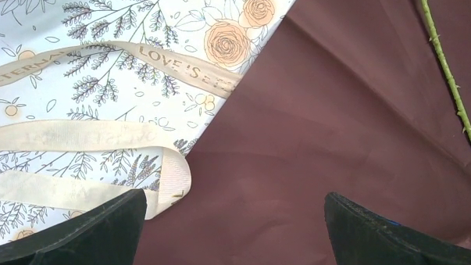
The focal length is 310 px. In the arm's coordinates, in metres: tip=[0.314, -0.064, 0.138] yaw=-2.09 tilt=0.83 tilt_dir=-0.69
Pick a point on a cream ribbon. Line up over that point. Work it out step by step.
Cream ribbon: at (41, 189)
Where the gripper would land: (210, 172)
Error right in the picture ≈ -0.138 m
Error up in the picture ≈ -0.013 m
Picture right, in the arm's axes = (cos(yaw), sin(yaw)) = (cos(-2.09), sin(-2.09)) = (-0.496, -0.868)
Picture up, in the arm's axes = (-sin(yaw), cos(yaw)) = (0.868, -0.496)
Move = error right × picture right + error up × picture up = -0.138 × (-0.496, -0.868) + (-0.013) × (0.868, -0.496) = (0.057, 0.126) m
New position = tip + move = (0.314, -0.064) + (0.057, 0.126) = (0.371, 0.062) m
Distance to move = √(0.057² + 0.126²) = 0.138 m
Lined up before the move (within 0.02 m)? 0.138 ≥ 0.02, so no
